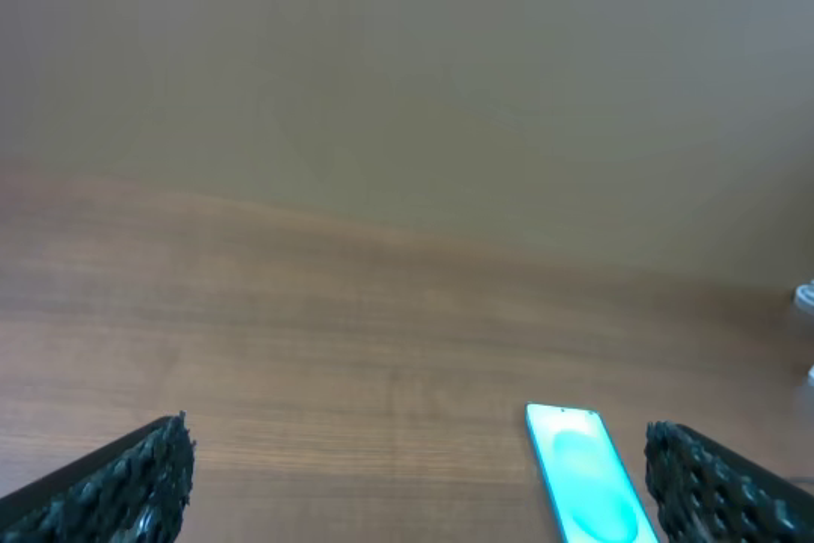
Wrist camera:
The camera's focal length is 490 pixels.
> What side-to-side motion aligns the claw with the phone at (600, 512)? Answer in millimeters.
118 mm right or so.
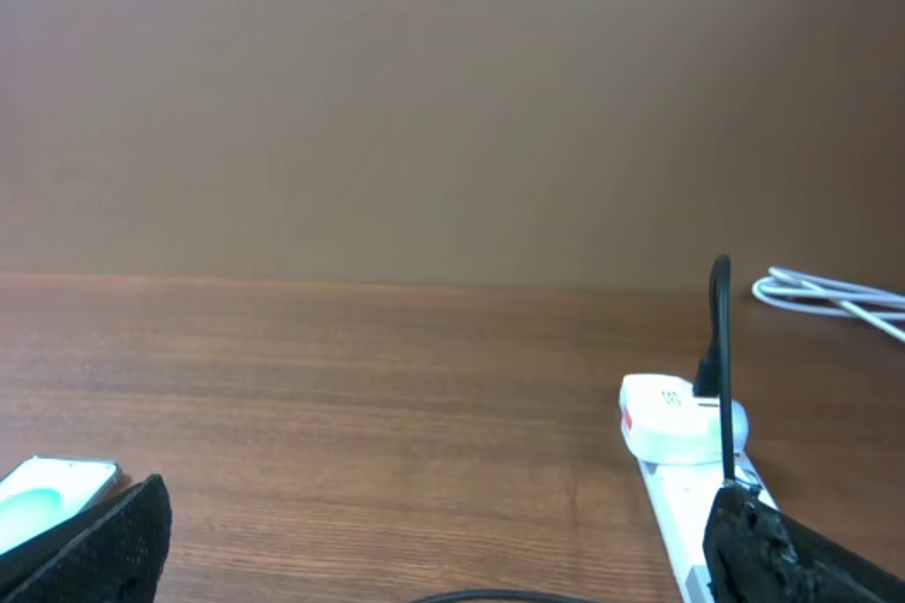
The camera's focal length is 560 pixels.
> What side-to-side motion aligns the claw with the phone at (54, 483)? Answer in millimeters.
240 mm left or so.
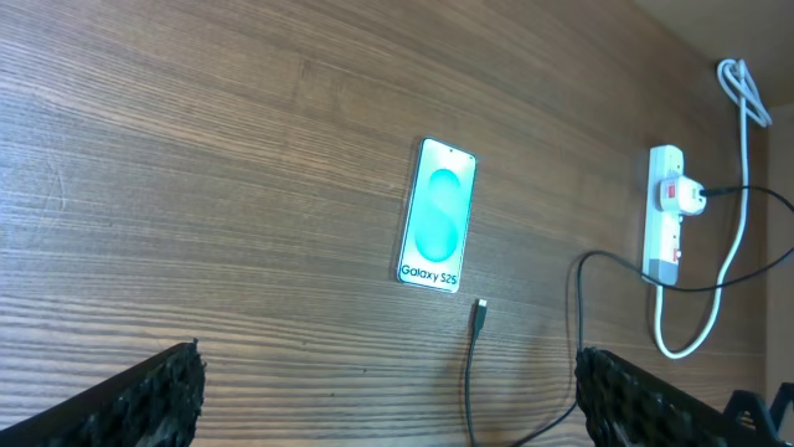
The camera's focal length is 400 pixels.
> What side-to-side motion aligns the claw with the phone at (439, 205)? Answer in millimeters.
42 mm right or so.
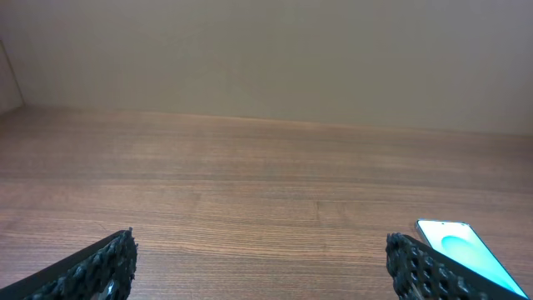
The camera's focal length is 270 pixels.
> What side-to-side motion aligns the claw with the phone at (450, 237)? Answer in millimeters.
229 mm right or so.
